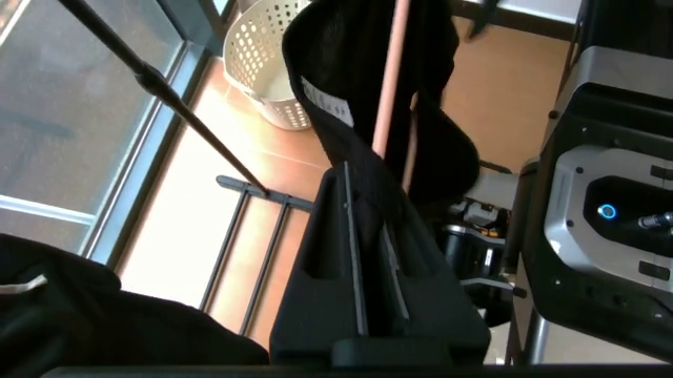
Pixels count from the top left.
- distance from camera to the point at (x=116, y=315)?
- 17.8 in from the camera.
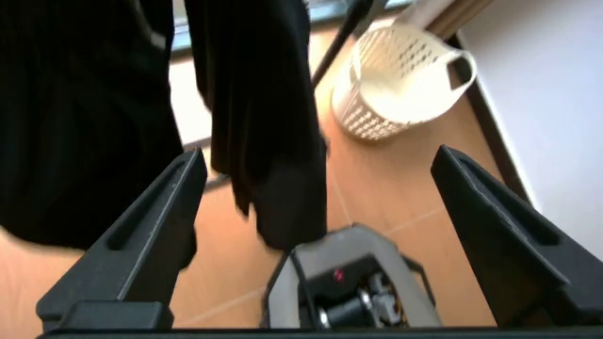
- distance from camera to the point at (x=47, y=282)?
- 38.6 in from the camera.
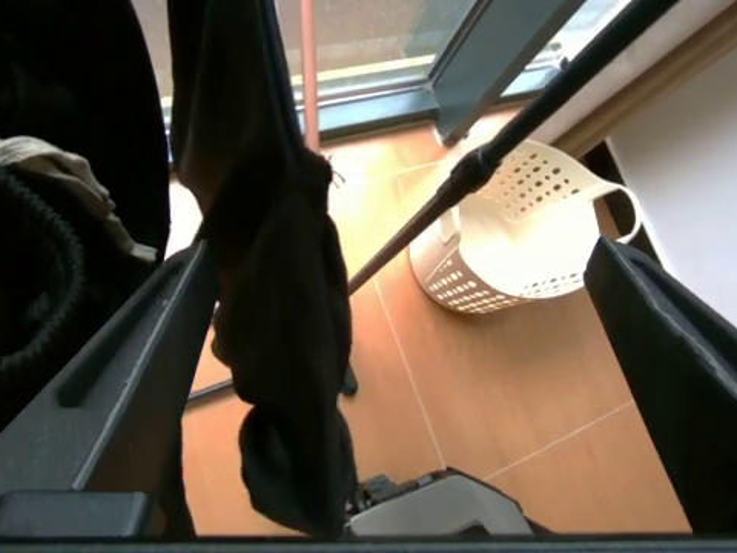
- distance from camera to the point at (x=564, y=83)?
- 13.1 in from the camera.
